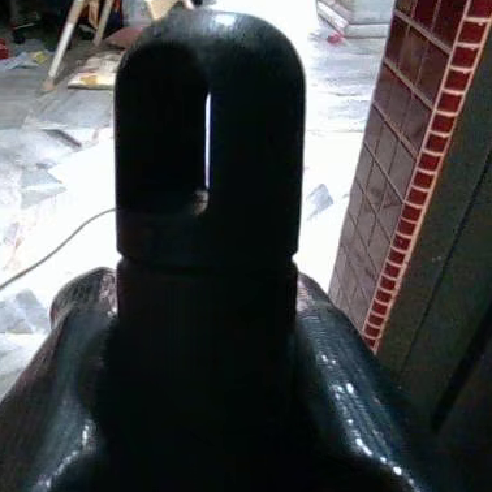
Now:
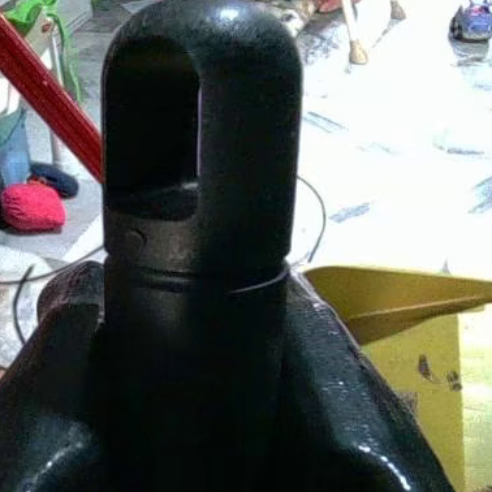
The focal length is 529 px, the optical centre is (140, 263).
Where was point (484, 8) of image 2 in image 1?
hidden
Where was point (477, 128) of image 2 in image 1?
hidden
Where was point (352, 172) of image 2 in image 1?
hidden
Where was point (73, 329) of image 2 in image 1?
on the gripper
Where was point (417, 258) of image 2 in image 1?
hidden
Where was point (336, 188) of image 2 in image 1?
hidden
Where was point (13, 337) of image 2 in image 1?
out of view
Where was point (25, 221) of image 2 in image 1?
out of view
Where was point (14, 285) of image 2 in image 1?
out of view
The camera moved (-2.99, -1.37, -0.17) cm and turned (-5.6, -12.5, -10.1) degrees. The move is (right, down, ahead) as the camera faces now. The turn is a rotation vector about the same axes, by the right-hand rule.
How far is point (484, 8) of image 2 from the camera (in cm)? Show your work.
Same point in image 1: hidden, so can't triangulate
Estimated depth ≈ 169.7 cm
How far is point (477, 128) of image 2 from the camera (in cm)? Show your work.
Same point in image 1: hidden, so can't triangulate
Estimated depth ≈ 138.6 cm
